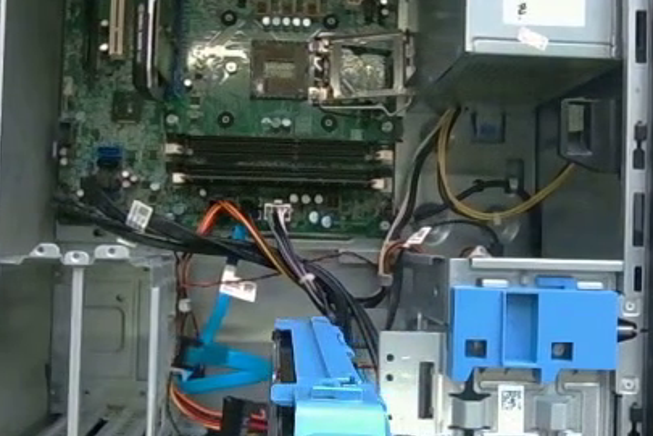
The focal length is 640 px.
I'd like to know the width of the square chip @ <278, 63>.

40 mm

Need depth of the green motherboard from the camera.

467 mm

